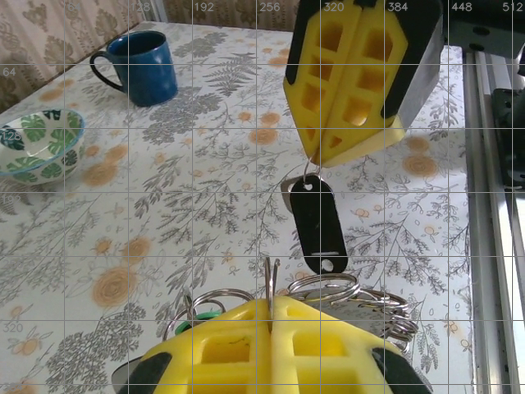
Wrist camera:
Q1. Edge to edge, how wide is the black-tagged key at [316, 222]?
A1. ~0.020 meters

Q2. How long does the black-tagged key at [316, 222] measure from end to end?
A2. ~0.048 meters

